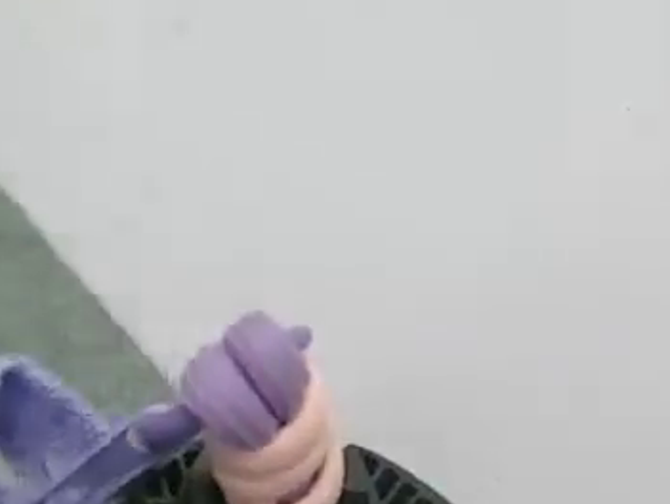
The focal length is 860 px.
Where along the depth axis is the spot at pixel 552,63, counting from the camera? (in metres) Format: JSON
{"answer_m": 0.390}
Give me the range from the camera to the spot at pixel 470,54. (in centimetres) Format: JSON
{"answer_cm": 39.8}
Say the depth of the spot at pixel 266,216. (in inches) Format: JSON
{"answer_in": 18.1}
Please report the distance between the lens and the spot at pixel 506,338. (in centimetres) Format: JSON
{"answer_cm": 44.1}
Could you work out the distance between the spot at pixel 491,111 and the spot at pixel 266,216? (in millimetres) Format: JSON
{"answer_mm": 131}
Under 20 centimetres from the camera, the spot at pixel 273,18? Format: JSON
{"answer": false}
